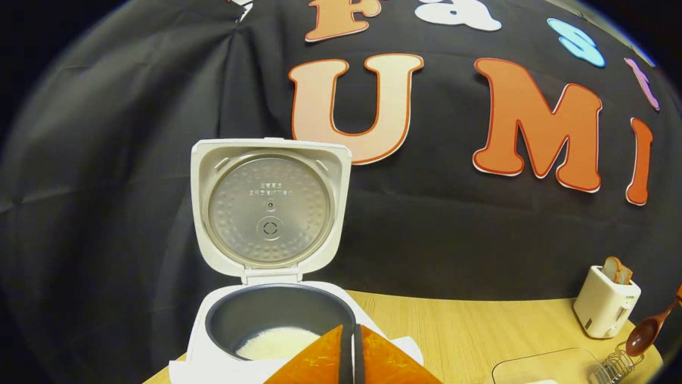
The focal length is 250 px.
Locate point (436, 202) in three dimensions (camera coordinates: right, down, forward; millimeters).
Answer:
(202, 22, 482)

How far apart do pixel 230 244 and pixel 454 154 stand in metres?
0.456

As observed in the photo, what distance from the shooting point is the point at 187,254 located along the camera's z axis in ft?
1.811

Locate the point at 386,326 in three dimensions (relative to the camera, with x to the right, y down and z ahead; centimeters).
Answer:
(10.7, 35.8, 47.9)

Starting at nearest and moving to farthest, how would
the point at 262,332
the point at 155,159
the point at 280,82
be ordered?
1. the point at 262,332
2. the point at 155,159
3. the point at 280,82

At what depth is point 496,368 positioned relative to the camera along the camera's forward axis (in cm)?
27.2

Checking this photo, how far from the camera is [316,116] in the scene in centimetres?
55.8

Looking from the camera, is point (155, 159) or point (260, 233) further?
point (155, 159)

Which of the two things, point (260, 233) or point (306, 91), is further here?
point (306, 91)

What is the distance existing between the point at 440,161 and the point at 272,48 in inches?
25.21

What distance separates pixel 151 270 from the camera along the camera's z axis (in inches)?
17.93

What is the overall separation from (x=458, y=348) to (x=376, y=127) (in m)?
0.570

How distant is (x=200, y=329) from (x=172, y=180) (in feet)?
1.591

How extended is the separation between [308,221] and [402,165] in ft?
0.786

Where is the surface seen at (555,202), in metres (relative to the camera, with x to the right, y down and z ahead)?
(0.459, 0.003, 0.370)

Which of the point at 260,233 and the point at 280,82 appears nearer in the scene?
the point at 260,233

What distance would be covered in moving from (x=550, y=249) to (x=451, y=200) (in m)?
0.290

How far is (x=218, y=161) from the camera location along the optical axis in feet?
1.032

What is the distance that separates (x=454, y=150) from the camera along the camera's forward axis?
0.445 metres

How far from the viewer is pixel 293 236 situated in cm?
39.4

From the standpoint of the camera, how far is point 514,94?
1.204 feet

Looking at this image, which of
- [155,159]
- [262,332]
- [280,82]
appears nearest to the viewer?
[262,332]

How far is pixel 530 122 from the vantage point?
14.27 inches
